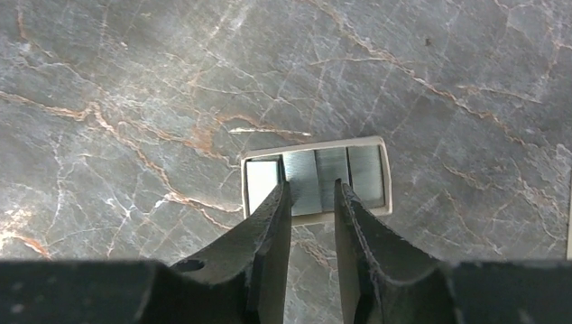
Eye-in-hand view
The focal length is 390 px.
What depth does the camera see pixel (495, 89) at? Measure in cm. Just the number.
15.3
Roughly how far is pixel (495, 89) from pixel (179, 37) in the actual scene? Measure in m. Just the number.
0.130
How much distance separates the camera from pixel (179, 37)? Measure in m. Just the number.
0.156
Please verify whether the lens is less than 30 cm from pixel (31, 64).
yes
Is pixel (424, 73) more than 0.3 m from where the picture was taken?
no
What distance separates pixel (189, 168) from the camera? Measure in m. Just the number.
0.168
